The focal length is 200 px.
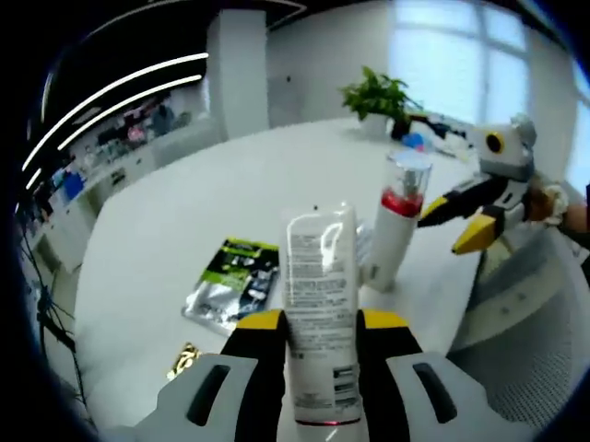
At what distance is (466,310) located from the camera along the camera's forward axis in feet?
0.64

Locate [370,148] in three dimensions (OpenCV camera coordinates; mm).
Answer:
(224, -315, 722)

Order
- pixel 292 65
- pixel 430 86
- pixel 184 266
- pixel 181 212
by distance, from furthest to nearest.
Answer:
1. pixel 292 65
2. pixel 430 86
3. pixel 181 212
4. pixel 184 266

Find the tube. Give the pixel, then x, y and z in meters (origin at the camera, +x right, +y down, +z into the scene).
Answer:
(318, 276), at (0.002, 0.027, 0.103)

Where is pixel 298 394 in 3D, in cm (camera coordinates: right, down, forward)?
(-1.0, 9.9, 8.4)

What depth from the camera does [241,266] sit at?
0.878 ft

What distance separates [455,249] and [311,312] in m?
0.13

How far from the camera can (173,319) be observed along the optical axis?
19.3cm

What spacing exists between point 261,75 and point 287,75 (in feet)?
1.79

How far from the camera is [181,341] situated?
171 millimetres

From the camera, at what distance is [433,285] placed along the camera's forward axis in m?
0.23

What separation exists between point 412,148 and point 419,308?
794 mm

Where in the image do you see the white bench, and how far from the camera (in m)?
(166,221), 0.367 m

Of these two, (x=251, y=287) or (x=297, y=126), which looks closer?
(x=251, y=287)

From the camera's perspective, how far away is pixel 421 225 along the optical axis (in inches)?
7.52

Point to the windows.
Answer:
(461, 55)

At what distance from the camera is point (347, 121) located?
134.0 cm

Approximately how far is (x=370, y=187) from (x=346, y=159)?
0.20 metres

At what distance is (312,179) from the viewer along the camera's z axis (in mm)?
491
